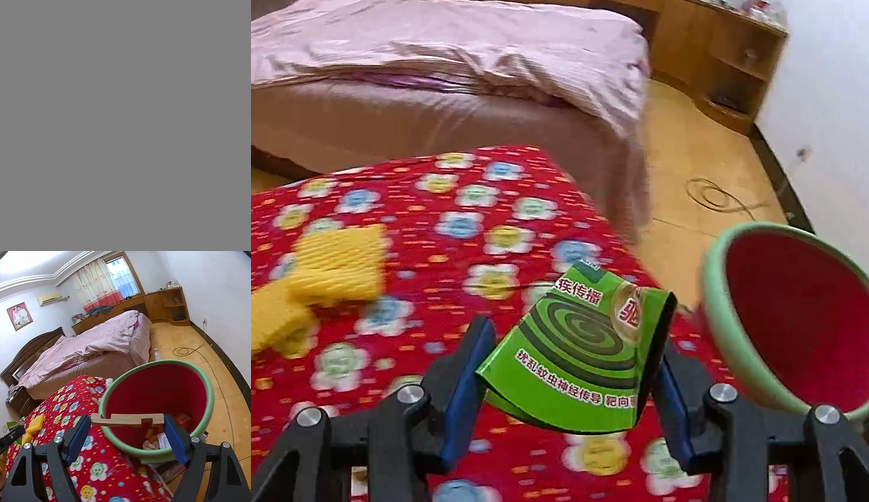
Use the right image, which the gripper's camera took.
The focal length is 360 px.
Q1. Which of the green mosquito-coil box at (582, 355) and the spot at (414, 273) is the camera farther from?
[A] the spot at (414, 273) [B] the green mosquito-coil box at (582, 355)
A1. A

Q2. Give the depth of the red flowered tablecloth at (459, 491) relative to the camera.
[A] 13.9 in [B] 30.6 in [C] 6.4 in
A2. C

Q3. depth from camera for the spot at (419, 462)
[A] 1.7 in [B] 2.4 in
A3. B

